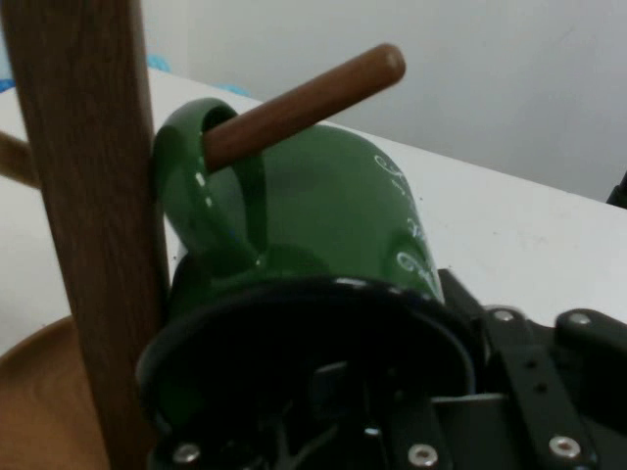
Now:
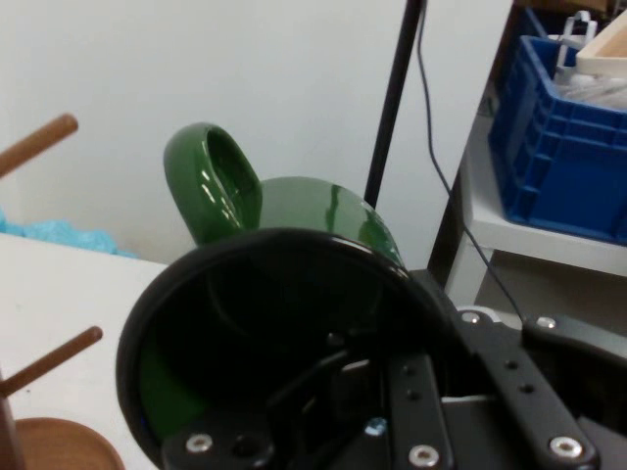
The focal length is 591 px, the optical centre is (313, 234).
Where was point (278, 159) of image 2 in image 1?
[505, 55]
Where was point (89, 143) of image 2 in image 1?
[269, 25]
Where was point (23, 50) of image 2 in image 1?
out of view
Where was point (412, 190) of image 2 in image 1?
out of view
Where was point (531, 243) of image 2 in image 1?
out of view
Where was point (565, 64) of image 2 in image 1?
out of view
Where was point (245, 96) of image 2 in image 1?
out of view
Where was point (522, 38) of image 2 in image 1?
out of view
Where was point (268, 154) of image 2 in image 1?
[493, 47]
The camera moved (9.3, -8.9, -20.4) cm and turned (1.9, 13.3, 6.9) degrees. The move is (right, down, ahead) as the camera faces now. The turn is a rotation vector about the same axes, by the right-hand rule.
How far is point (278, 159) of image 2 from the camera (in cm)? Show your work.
In image 1: (505, 55)
Lens distortion: small
Corrected for the turn = (505, 55) rotated by (-1.9, -13.3, -6.9) degrees = (341, 71)
Disparity in y = 71 - 159 = -88 px
Pixels from centre = 71 - 234 = -163 px
Depth = (focal length · move down - pixels from centre · move ahead) / disparity = (591 · (-8.9) - (-163) · (-20.4)) / (-88) = (-5259.9 - 3325.2) / (-88) = -8585.1 / (-88) = 97.6 cm
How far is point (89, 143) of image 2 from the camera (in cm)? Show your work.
In image 1: (269, 25)
Lens distortion: small
Corrected for the turn = (269, 25) rotated by (-1.9, -13.3, -6.9) degrees = (102, 52)
Disparity in y = 52 - 143 = -91 px
Pixels from centre = 52 - 234 = -182 px
Depth = (focal length · move down - pixels from centre · move ahead) / disparity = (591 · (-8.9) - (-182) · (-20.4)) / (-91) = (-5259.9 - 3712.8) / (-91) = -8972.7 / (-91) = 98.6 cm
